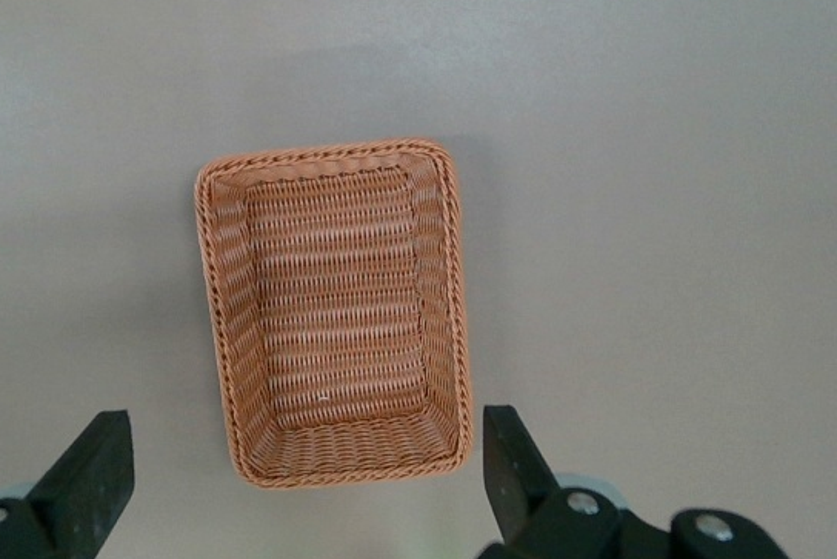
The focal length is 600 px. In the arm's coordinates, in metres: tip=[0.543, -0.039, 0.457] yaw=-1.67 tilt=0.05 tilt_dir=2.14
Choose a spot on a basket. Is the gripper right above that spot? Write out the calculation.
Basket: at (333, 244)
Going straight down, the gripper lands at: (350, 195)
Error right in the image ≈ -0.018 m
Error up in the image ≈ -0.050 m
Image right, in the arm's axes = (cos(yaw), sin(yaw)) = (cos(-1.67), sin(-1.67)) = (-0.099, -0.995)
Image up, in the arm's axes = (-sin(yaw), cos(yaw)) = (0.995, -0.099)
Move = error right · image right + error up · image up = -0.018 · (-0.099, -0.995) + (-0.050) · (0.995, -0.099) = (-0.048, 0.023) m
Target = tip + move = (0.543, -0.039) + (-0.048, 0.023) = (0.495, -0.016) m
Length of the move = √((-0.048)² + 0.023²) = 0.053 m
Lined up (within 0.02 m)? 0.053 ≥ 0.02, so no
